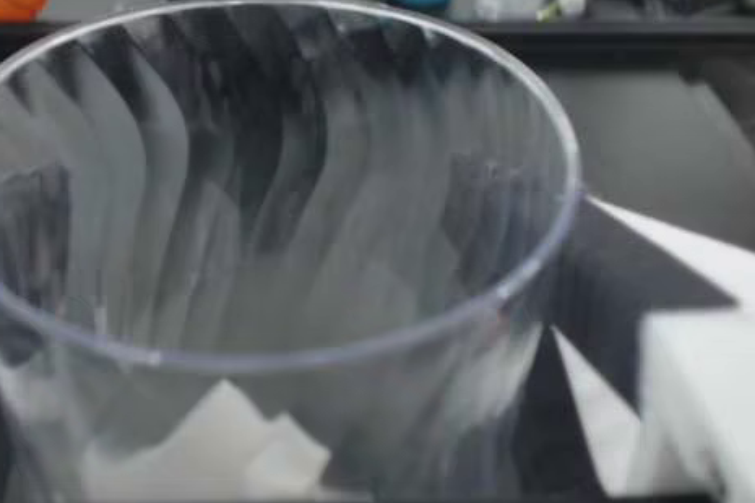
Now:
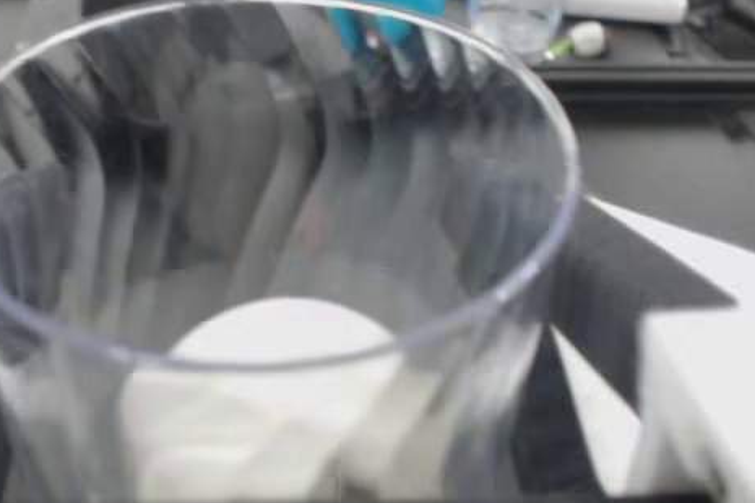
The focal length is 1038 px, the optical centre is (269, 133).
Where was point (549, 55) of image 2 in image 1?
[539, 16]
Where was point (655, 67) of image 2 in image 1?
[627, 22]
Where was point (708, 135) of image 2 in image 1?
[668, 78]
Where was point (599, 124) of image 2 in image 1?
[577, 69]
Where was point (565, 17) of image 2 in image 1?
out of view
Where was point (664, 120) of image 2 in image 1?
[630, 64]
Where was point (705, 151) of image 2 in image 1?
[661, 86]
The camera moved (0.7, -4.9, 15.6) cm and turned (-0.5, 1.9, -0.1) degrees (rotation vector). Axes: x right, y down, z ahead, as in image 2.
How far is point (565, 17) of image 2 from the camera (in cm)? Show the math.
Match in image 1: out of view, so can't triangulate
Depth ≈ 70.7 cm
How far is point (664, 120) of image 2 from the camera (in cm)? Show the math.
Match in image 1: (630, 64)
Lens distortion: small
Corrected for the turn = (630, 64) rotated by (0.5, -1.9, 0.1) degrees = (592, 56)
Parallax in x = 592 - 664 = -72 px
Pixels from centre = 592 - 269 = 323 px
Depth = (focal length × move right - pixels from centre × move ahead) / parallax = (1038 × 0.7 - 323 × 15.6) / (-72) = (726.6 - 5038.8) / (-72) = -4312.2 / (-72) = 59.9 cm
